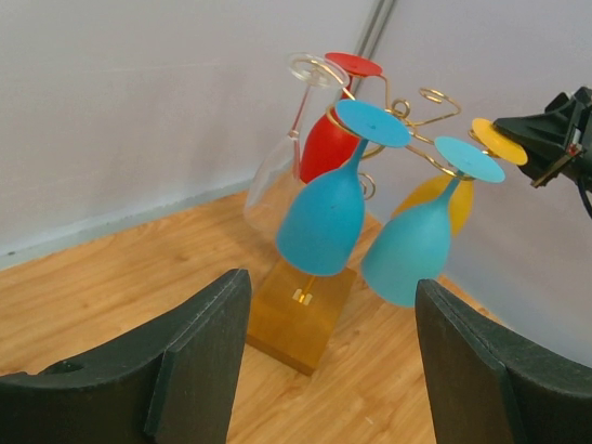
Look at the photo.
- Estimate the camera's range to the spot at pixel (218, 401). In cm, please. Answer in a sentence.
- From where the picture was taken, the spot at pixel (218, 401) is about 11.2 centimeters away.
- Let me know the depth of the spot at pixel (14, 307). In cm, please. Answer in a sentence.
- The spot at pixel (14, 307) is at a depth of 56.3 centimeters.
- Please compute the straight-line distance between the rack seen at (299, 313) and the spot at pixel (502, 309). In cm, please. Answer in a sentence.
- The Euclidean distance from the rack seen at (299, 313) to the spot at pixel (502, 309) measures 45.4 centimeters.
